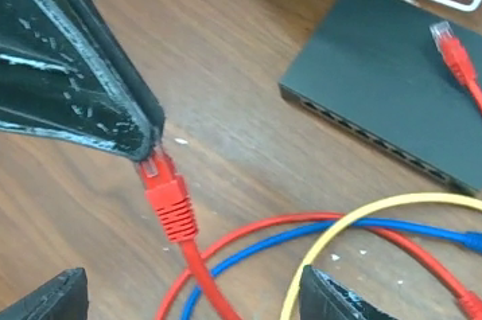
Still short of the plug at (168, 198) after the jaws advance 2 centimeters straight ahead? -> yes
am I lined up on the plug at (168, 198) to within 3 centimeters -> yes
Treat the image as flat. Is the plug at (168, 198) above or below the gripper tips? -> above
